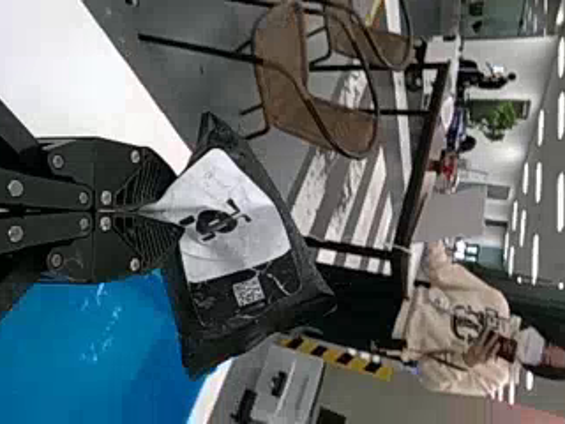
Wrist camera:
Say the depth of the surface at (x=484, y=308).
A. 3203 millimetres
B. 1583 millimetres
B. 1583 millimetres
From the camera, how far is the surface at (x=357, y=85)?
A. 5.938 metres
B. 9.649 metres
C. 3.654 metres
C. 3.654 metres
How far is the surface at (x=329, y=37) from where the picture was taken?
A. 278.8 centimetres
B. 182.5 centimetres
B. 182.5 centimetres
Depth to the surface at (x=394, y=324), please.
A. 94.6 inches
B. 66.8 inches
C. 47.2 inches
B. 66.8 inches
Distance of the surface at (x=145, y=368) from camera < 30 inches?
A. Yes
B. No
A. Yes
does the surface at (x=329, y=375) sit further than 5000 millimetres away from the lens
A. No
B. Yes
A. No
